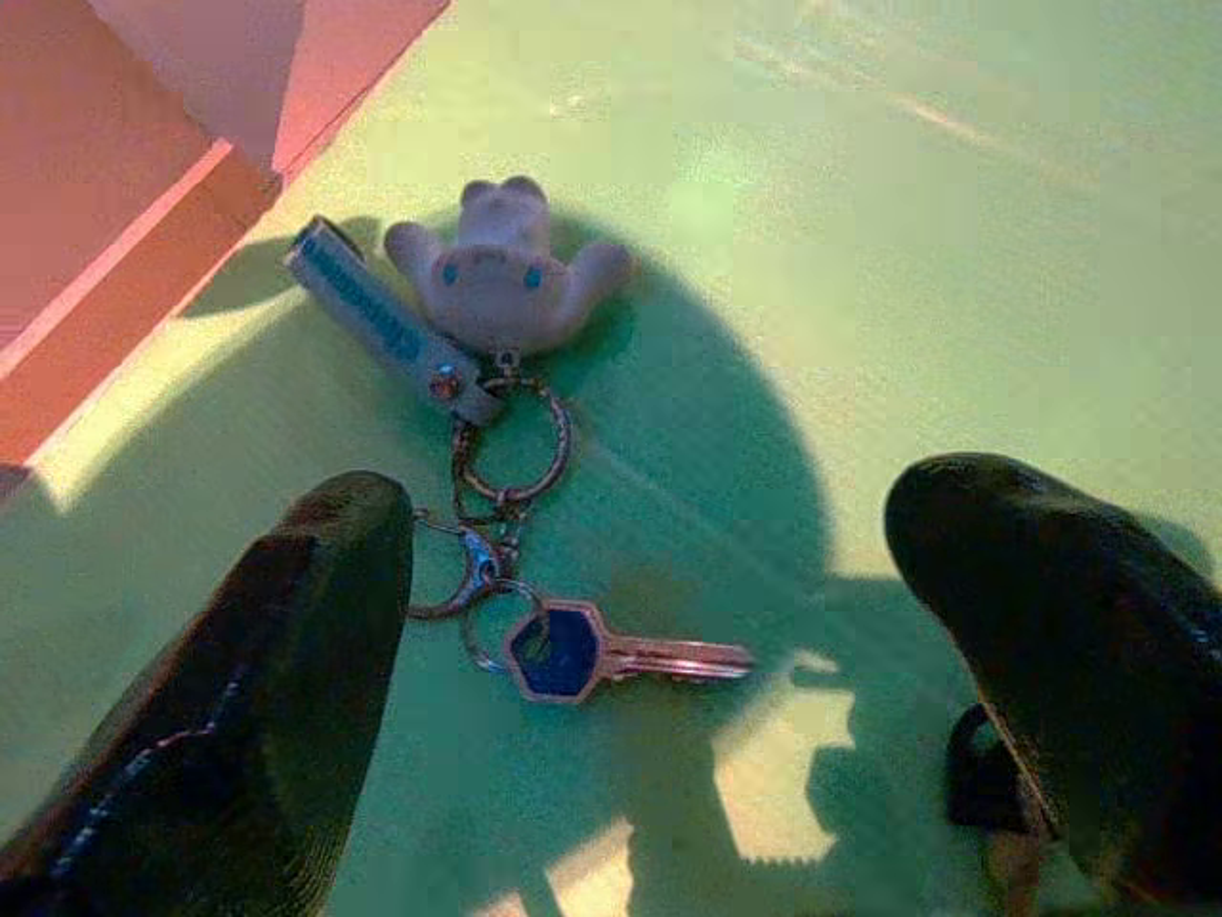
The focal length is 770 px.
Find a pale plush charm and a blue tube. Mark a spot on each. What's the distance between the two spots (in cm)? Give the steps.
Pale plush charm: pixel (501, 268), depth: about 15.2 cm
Blue tube: pixel (375, 316), depth: about 16.3 cm
Gap across the image: about 2.9 cm
Depth gap = 16.3 - 15.2 = 1.1 cm
Total distance = sqrt(gap across the image^2 + depth gap^2) = sqrt(2.9^2 + 1.1^2) = 3.1 cm
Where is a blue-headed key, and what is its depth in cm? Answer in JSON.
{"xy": [608, 656], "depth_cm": 14.3}
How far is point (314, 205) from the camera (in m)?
0.195
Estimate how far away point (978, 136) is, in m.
0.173
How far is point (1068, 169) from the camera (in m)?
0.168
